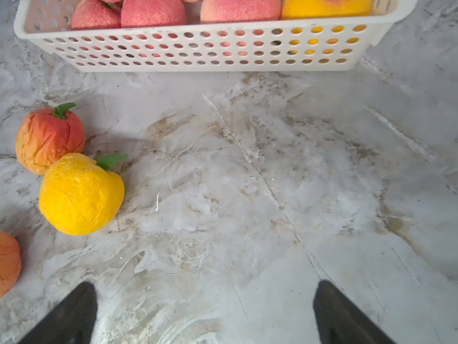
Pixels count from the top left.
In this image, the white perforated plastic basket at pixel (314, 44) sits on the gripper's right.
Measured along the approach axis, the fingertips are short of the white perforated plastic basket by 16.3 cm.
